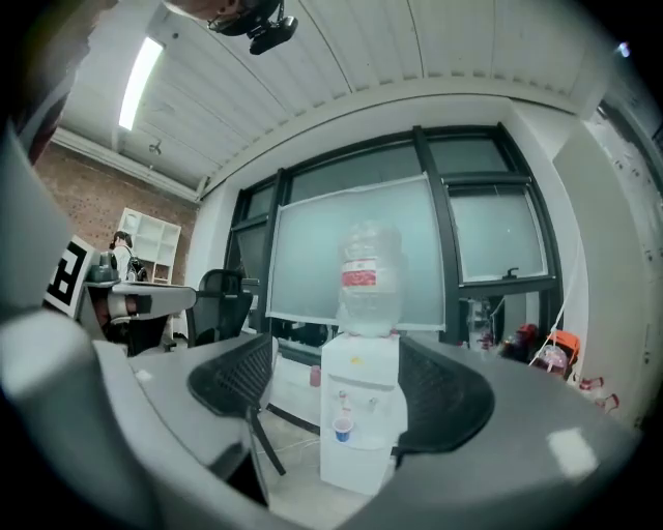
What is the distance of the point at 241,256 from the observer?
2.058 meters

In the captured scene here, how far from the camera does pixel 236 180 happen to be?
2.025 metres

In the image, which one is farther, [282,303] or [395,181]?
[282,303]

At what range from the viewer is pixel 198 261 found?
1.959 metres

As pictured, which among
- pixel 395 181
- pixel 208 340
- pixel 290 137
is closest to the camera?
pixel 208 340

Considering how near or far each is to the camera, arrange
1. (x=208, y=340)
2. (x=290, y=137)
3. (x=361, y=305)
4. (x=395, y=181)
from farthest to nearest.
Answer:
1. (x=290, y=137)
2. (x=395, y=181)
3. (x=208, y=340)
4. (x=361, y=305)

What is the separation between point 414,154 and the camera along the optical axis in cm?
129.5

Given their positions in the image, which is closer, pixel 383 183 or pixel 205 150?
pixel 383 183

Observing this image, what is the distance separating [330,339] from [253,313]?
3.349 feet

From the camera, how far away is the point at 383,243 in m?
0.565

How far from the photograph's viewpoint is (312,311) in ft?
4.514

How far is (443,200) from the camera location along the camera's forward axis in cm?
95.8

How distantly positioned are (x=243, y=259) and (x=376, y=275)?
2053 millimetres

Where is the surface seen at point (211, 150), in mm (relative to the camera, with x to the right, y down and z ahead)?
(-1759, -1605, 1622)

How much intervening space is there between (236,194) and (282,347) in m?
2.375

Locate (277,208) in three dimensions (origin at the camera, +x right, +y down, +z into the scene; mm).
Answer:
(-680, -637, 1761)

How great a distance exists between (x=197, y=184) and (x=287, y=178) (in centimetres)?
213.1

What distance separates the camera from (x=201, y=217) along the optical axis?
2276 mm

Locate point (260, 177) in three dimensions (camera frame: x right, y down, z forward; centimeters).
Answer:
(-107.6, -123.8, 201.2)

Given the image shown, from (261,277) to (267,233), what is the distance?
0.503m

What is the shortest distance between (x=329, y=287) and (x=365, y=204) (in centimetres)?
80.0

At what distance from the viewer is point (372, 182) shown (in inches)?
56.58

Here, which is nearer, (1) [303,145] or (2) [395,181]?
(2) [395,181]
